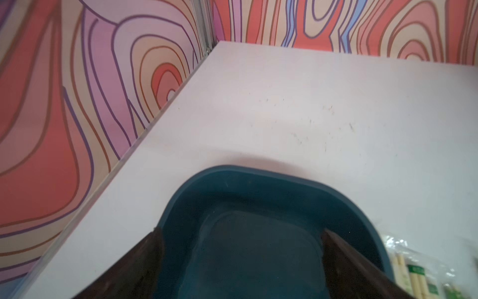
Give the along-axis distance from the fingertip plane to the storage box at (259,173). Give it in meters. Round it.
0.07 meters.

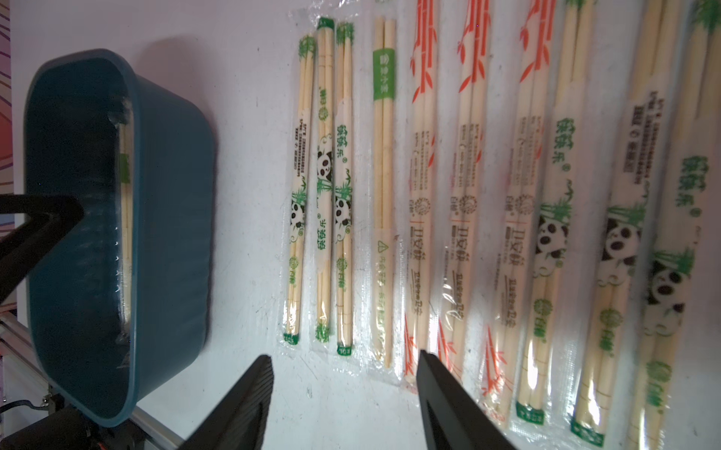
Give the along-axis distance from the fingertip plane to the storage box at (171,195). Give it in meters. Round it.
0.10 meters.

